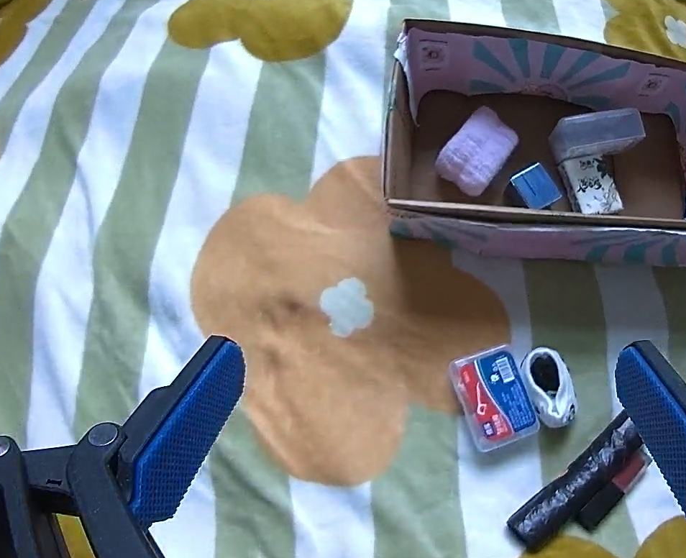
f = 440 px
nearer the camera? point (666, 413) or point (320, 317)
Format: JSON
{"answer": "point (666, 413)"}

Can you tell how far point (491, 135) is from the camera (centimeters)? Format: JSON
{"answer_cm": 37.2}

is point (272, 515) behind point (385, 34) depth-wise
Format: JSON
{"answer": false}

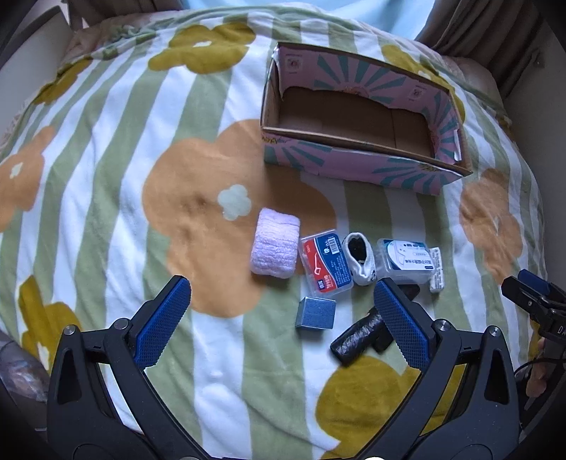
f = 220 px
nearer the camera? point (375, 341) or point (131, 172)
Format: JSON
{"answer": "point (375, 341)"}

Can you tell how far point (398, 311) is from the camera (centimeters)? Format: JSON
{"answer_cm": 8.4}

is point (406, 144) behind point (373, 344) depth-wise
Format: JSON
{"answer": true}

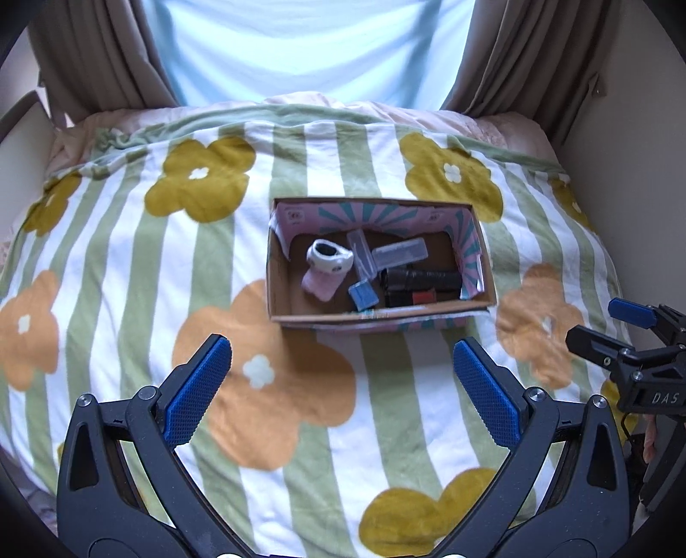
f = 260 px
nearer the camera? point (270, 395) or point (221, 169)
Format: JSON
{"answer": "point (270, 395)"}

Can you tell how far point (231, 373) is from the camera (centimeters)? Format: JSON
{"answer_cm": 34.2}

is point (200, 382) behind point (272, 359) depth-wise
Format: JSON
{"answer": false}

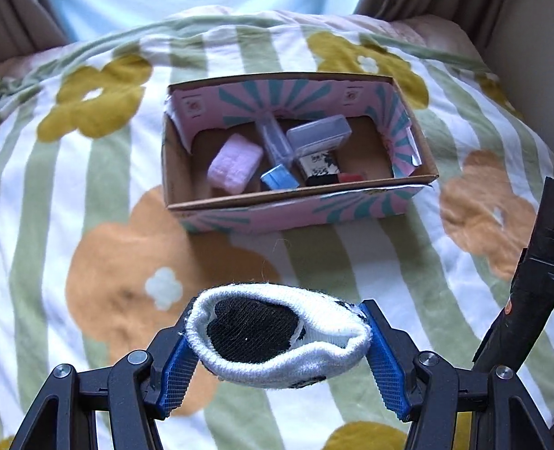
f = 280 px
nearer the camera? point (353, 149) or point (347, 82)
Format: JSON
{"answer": "point (347, 82)"}

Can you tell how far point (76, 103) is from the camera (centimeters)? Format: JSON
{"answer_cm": 40.4}

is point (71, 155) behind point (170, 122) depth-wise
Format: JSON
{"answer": true}

